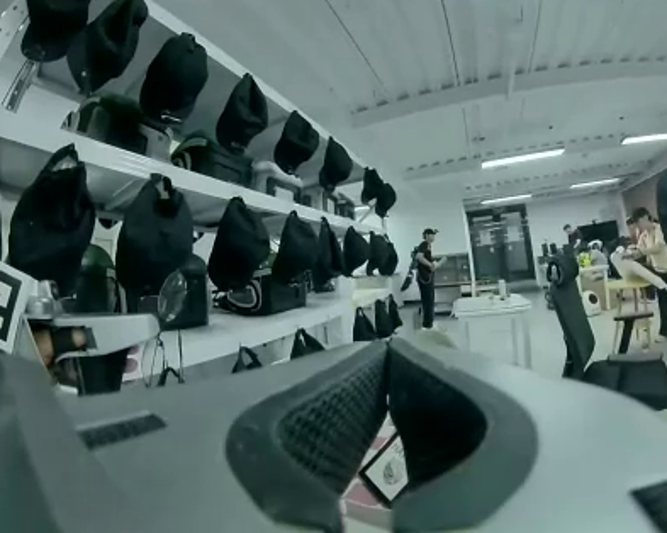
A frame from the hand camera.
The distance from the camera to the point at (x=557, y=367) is 185.1 cm.
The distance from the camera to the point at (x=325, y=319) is 108.9 cm.
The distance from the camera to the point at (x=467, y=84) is 182.4 cm.
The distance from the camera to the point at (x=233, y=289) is 74.0 cm.
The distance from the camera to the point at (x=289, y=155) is 88.7 cm.
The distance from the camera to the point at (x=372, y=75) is 188.3 cm.
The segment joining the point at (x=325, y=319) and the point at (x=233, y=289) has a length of 45.5 cm.
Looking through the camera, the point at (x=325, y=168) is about 112.3 cm away.
